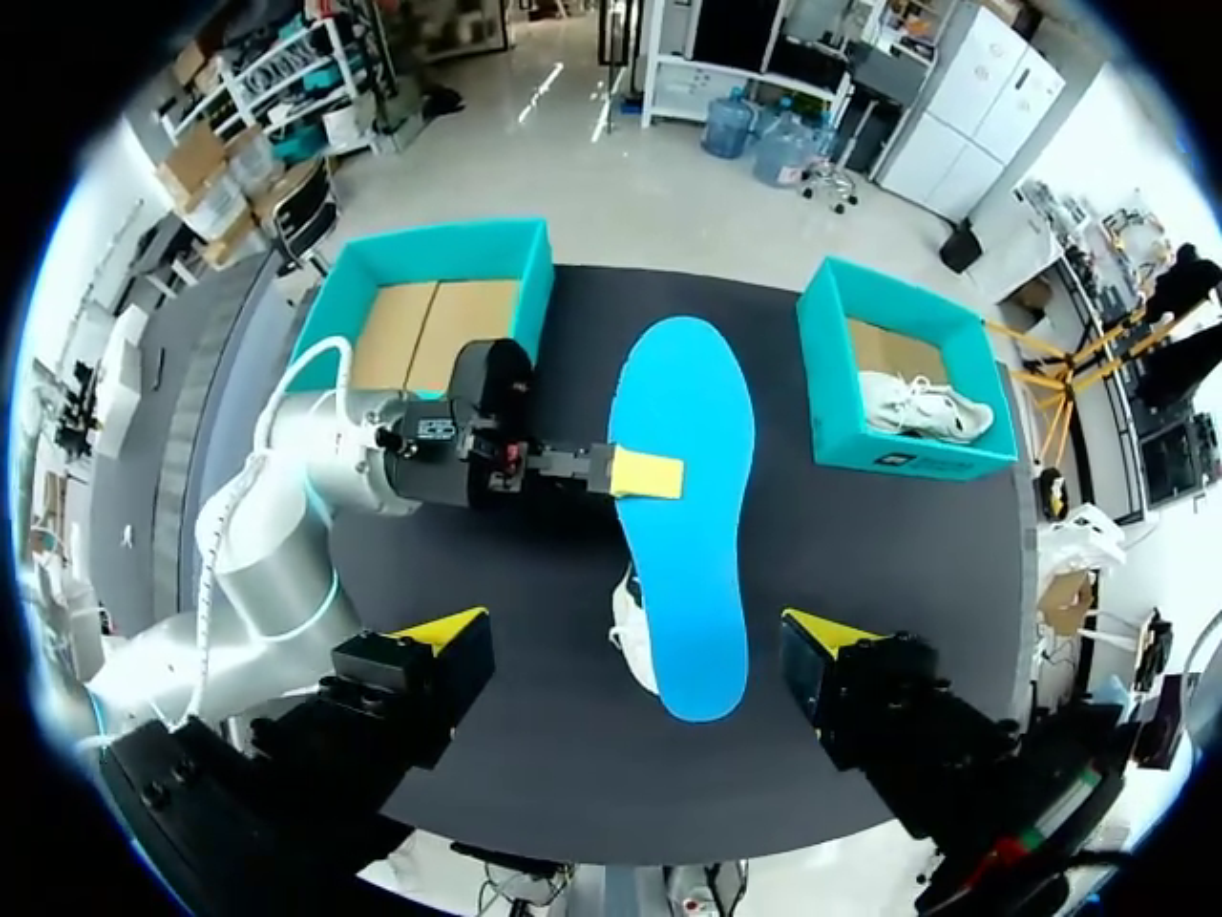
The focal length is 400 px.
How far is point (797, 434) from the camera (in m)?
0.572
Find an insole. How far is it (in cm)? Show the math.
Pixel: (680, 405)
Opposite edges: (621, 519), (737, 519)
Size in pixels = 737 - 621 = 116 px
Actual size: about 6.7 cm
Distance = focal length * actual size / size in pixels = 400 * 6.7 / 116 = 23.1 cm
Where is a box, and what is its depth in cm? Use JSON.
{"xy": [863, 319], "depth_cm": 62.6}
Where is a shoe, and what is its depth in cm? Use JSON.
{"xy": [902, 405], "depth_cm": 49.8}
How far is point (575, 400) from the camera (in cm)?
56.4
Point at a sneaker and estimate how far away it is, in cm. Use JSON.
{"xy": [631, 635], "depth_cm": 43.7}
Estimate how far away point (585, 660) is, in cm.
47.8
